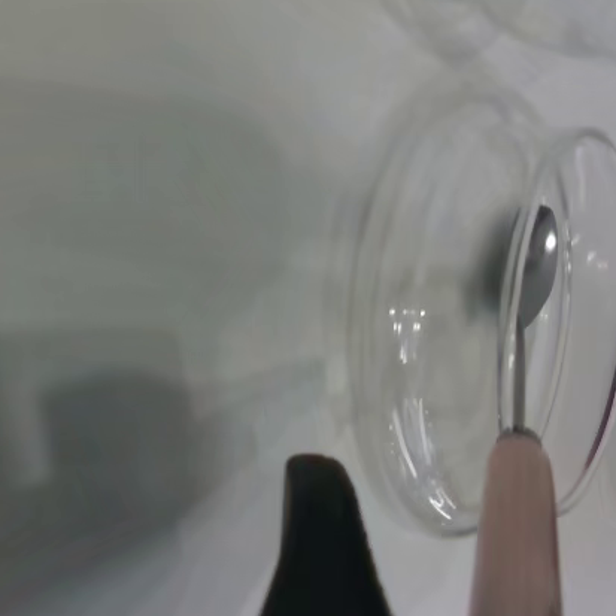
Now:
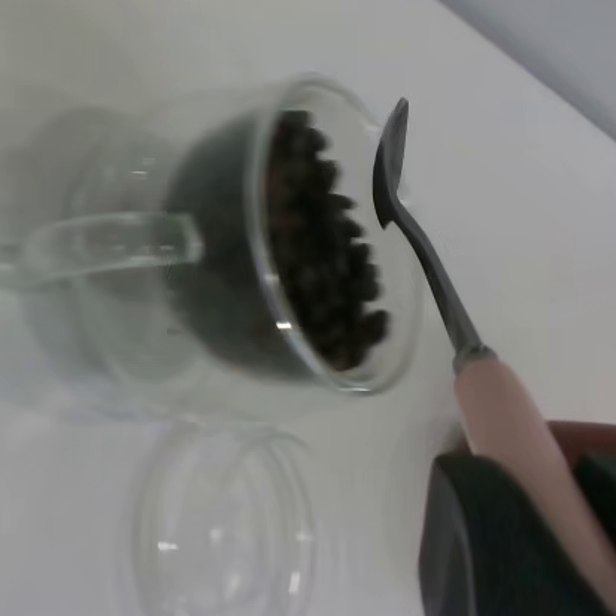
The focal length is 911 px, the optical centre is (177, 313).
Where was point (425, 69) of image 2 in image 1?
out of view
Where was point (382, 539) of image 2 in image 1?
[595, 395]
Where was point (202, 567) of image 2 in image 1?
[422, 335]
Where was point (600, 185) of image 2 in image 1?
out of view
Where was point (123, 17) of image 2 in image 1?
out of view
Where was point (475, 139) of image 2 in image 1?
out of view
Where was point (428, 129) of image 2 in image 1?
out of view
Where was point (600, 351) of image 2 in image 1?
out of view
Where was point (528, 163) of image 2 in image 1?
out of view
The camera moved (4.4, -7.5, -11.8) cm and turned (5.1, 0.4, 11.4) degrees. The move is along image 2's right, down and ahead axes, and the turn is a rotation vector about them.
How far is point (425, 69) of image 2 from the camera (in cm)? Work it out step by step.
In image 1: out of view, so can't triangulate
Estimated depth ≈ 49.9 cm
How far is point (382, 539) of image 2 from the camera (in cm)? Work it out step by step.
In image 1: (595, 395)
Lens distortion: small
With the camera's turn undone = (595, 395) rotated by (-5.1, -0.4, -11.4) degrees = (607, 392)
Disparity in x = 607 − 382 = 225 px
Pixels from centre = 607 − 177 = 430 px
Depth = (focal length × move right − pixels from centre × move ahead) / disparity = (911 × 4.4 − 430 × (-11.8)) / 225 = (4008.4 − (-5074)) / 225 = 9082.4 / 225 = 40.4 cm
